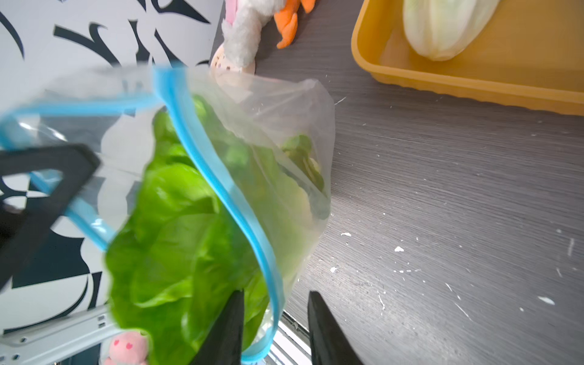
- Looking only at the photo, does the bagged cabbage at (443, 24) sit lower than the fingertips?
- No
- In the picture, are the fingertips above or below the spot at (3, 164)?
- Below
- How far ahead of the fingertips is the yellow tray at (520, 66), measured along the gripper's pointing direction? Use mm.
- 200 mm
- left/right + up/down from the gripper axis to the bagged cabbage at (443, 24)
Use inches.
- 6.7 in right / 5.2 in up
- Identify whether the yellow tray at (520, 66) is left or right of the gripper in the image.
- Right
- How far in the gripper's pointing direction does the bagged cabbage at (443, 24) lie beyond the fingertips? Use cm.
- 20.4 cm
